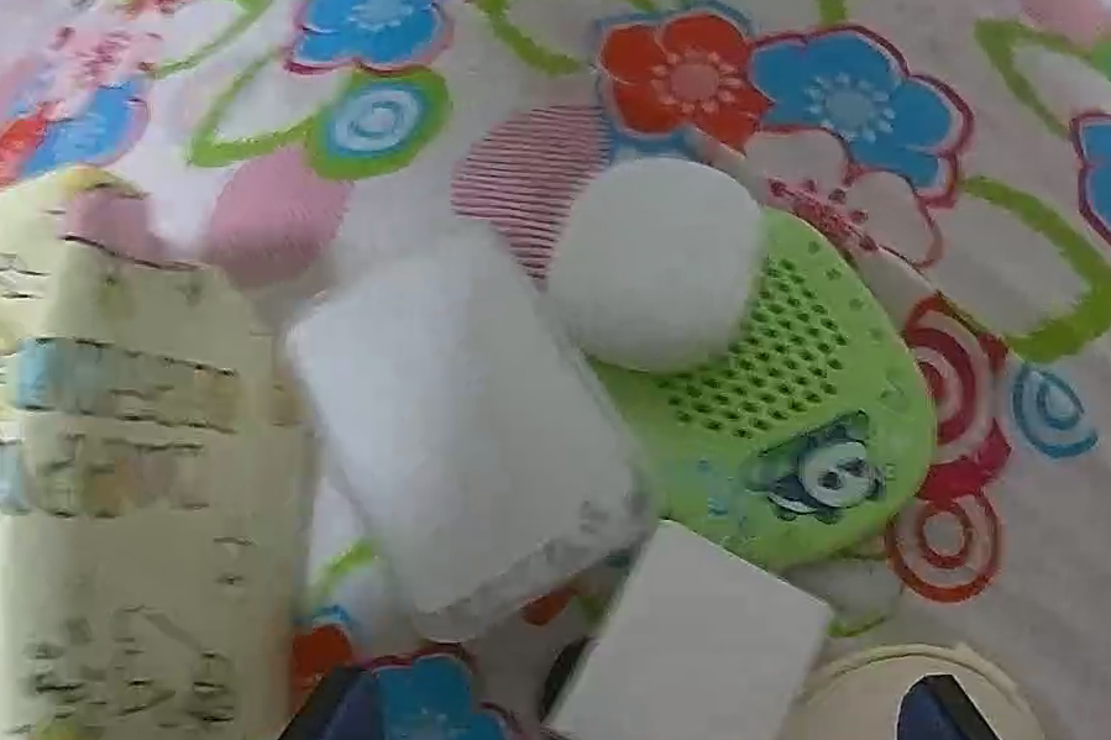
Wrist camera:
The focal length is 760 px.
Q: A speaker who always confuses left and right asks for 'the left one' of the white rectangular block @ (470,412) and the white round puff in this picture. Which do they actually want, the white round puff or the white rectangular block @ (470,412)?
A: the white round puff
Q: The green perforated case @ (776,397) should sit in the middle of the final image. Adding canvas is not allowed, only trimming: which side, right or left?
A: left
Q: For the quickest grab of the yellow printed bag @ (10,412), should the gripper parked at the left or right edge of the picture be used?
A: left
